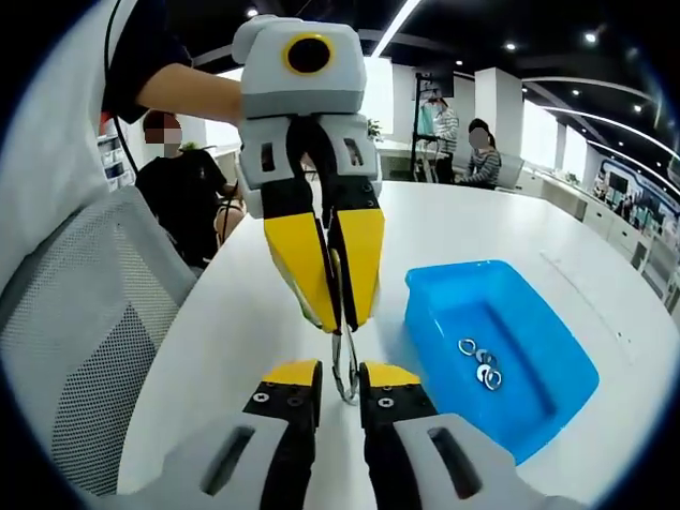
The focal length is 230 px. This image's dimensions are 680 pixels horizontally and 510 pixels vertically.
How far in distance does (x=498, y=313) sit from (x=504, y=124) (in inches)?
174.39

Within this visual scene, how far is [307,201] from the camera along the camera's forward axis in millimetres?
94

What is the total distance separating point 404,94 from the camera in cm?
339.9

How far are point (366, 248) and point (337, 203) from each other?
2.4 centimetres

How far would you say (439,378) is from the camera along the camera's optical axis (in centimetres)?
13.0

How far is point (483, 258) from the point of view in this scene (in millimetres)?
293

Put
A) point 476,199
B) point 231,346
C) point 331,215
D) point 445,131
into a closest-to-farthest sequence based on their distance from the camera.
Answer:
point 331,215 < point 231,346 < point 476,199 < point 445,131

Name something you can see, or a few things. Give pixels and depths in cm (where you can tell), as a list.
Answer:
- tweezers (344, 348)
- washers (482, 366): 14.1 cm

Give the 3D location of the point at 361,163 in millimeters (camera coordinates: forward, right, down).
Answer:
(112, 11, -48)

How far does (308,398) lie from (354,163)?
11.1cm

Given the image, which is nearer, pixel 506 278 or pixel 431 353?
pixel 431 353

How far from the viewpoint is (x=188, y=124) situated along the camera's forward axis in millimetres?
3336

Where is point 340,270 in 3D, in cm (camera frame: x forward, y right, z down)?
(9.0, 0.0, 0.6)

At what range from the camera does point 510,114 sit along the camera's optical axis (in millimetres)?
2588

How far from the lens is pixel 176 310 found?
0.745 feet

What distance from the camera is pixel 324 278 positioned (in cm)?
8.2

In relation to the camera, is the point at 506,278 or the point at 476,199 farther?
the point at 476,199

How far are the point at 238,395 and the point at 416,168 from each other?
7.814ft
